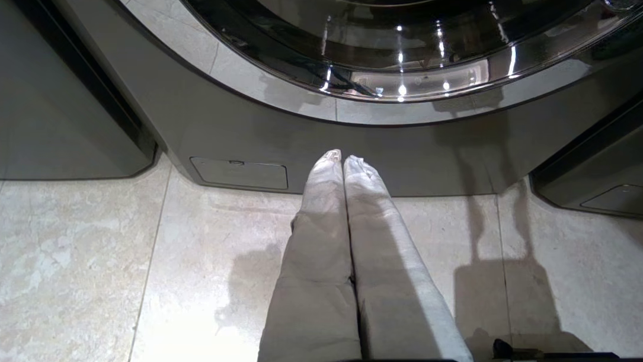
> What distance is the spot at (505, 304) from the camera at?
approximately 0.737 m
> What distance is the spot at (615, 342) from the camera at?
approximately 0.721 m
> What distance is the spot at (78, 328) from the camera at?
approximately 0.690 m
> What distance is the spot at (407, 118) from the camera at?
approximately 0.497 m
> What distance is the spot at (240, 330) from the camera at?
approximately 0.698 m
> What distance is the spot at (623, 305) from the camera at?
approximately 0.747 m
